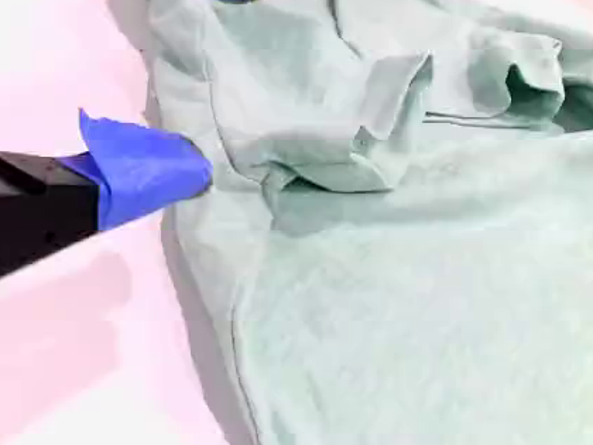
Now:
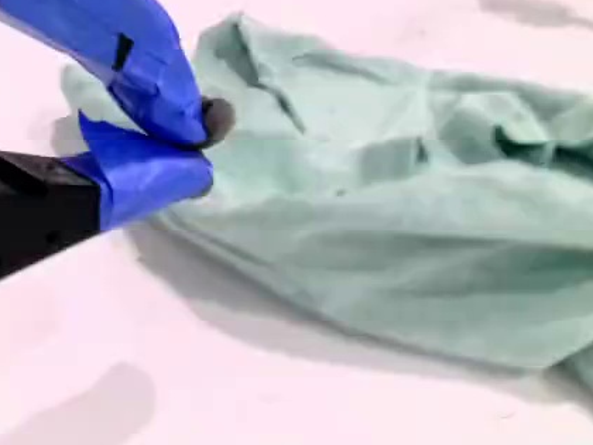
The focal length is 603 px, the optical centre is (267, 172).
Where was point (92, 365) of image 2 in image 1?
[49, 327]
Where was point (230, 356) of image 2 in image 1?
[182, 341]
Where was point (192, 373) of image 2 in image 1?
[143, 352]
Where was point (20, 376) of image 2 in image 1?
out of view
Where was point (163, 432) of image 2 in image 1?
[104, 405]
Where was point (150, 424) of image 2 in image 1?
[94, 394]
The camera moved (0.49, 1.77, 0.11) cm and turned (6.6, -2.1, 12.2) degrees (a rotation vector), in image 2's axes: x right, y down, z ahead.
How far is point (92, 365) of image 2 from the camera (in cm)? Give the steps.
Same point in image 1: (49, 327)
Lens distortion: too large to triangulate
Depth by eye ≈ 13.9 cm
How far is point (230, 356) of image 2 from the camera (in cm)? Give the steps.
Same point in image 1: (182, 341)
Lens distortion: too large to triangulate
Depth by eye ≈ 14.2 cm
